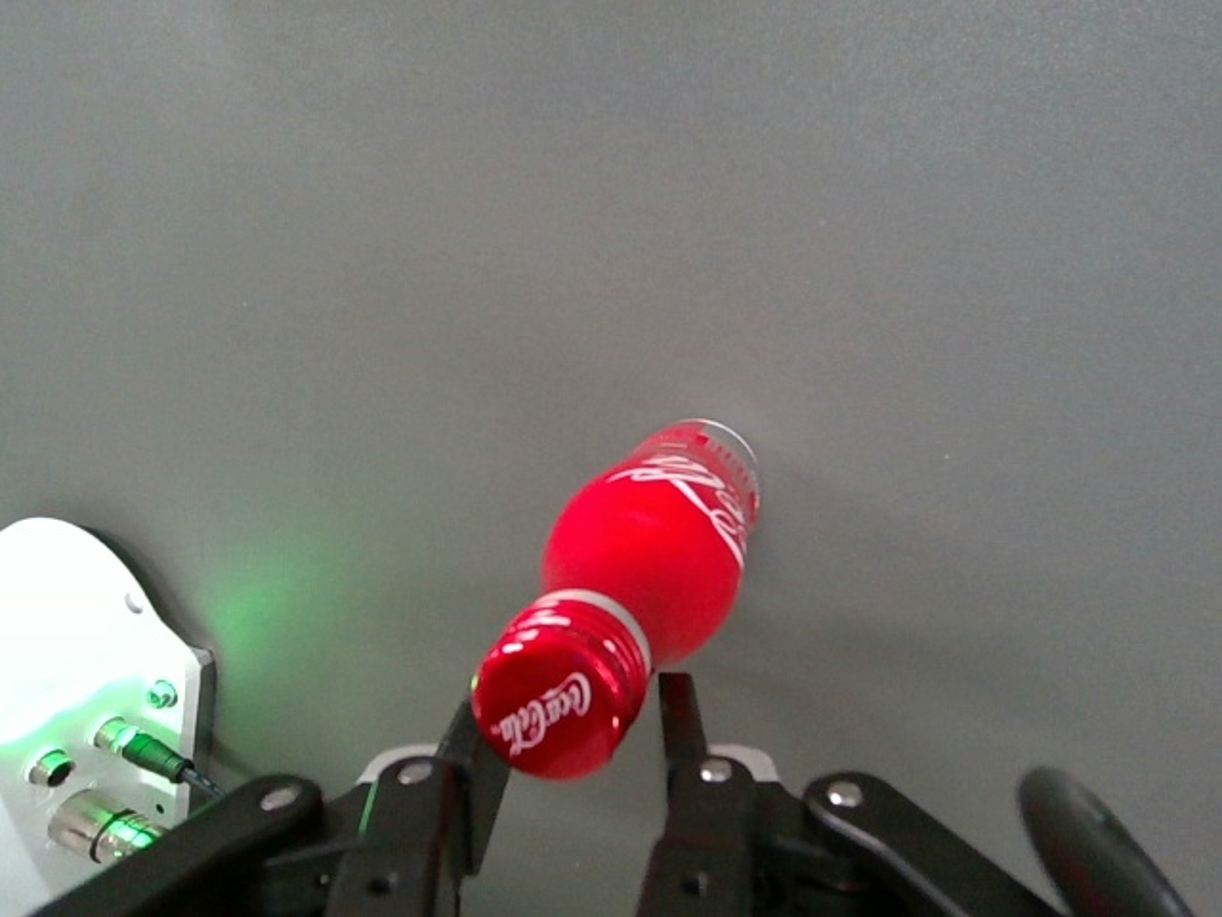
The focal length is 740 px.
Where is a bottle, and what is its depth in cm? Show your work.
Position in the image: (646, 549)
Endpoints: (551, 539), (687, 652)
Span in the image = √((687 - 551)² + (652 - 539)²) = 177 px
Real span ≈ 4.1 cm
Depth = focal length × real span / span in the image = 740 × 4.1 / 177 = 17.1 cm
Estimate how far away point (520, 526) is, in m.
0.326
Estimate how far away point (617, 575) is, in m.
0.158
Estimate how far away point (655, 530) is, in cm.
16.7
